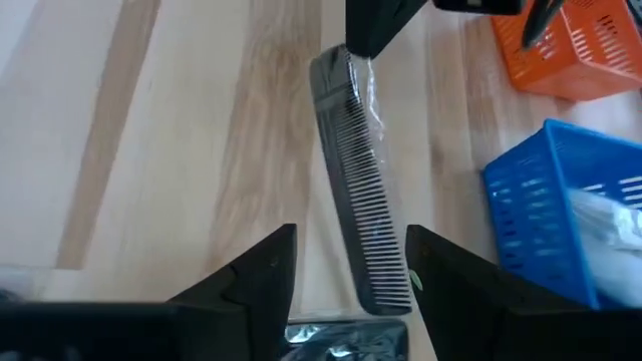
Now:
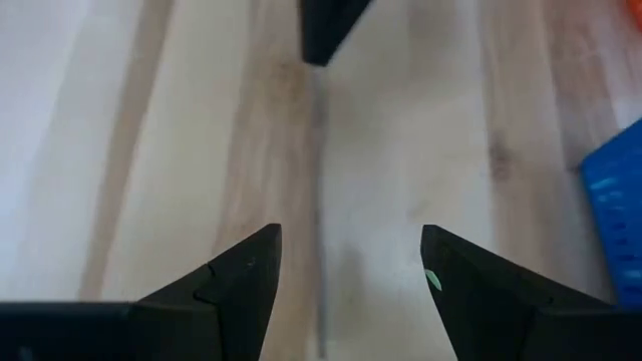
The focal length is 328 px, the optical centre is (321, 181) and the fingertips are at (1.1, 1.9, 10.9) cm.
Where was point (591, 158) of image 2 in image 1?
[490, 166]
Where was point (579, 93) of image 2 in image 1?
[480, 120]
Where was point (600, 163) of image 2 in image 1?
[497, 170]
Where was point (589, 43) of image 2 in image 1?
[485, 85]
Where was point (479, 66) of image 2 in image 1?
[425, 89]
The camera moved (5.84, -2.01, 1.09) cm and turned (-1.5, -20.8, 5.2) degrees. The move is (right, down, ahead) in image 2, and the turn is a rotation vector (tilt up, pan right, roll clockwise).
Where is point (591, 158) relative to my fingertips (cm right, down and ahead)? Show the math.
Match in image 1: (490, 166)
Lens distortion: small
With the camera's turn undone = (490, 166) rotated by (1.5, 20.8, -5.2) degrees = (683, 124)
Parallax in x = 683 − 591 = 92 px
Pixels from centre = 683 − 321 = 362 px
Depth = (focal length × move right − pixels from centre × move ahead) ÷ parallax = (328 × 5.84 − 362 × 1.09) ÷ 92 = (1915.52 − 394.58) ÷ 92 = 1520.94 ÷ 92 = 16.5 cm
Right of the camera ≈ 13.8 cm
Down from the camera ≈ -1.2 cm
From the fingertips = (right, down, depth) − fingertips = (13.8, -1.2, 16.5) − (1.1, 1.9, 10.9) = (12.7, -3.1, 5.6) cm
Would the fingertips close on that exact spot? no
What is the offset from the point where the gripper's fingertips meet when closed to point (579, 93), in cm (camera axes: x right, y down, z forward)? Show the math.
Match in image 1: (480, 120)
Lens distortion: small
With the camera's turn undone = (480, 120) rotated by (1.5, 20.8, -5.2) degrees = (661, 66)
Parallax in x = 661 − 579 = 82 px
Pixels from centre = 661 − 321 = 340 px
Depth = (focal length × move right − pixels from centre × move ahead) ÷ parallax = (328 × 5.84 − 340 × 1.09) ÷ 82 = (1915.52 − 370.6) ÷ 82 = 1544.92 ÷ 82 = 18.8 cm
Right of the camera ≈ 15.0 cm
Down from the camera ≈ -5.1 cm
From the fingertips = (right, down, depth) − fingertips = (15.0, -5.1, 18.8) − (1.1, 1.9, 10.9) = (13.9, -7.0, 7.9) cm
Would the fingertips close on that exact spot? no
